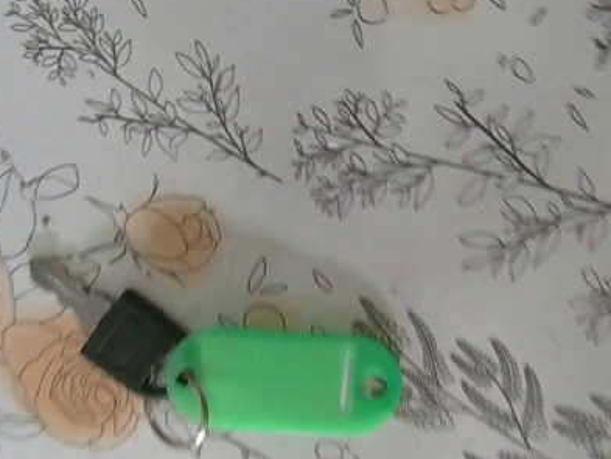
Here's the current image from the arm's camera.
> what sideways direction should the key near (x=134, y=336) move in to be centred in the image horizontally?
right
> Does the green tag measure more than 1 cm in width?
Yes
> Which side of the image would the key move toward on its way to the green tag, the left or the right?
right
